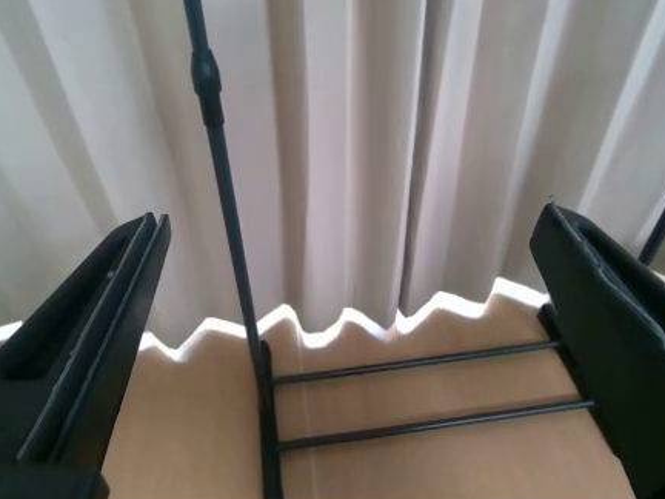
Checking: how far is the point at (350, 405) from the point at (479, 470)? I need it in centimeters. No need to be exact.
32 centimeters
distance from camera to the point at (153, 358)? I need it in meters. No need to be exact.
1.32 meters
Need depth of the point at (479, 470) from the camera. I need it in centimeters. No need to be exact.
110 centimeters
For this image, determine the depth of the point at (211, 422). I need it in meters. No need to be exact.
1.19 meters
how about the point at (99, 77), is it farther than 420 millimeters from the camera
yes
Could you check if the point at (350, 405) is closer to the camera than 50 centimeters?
no
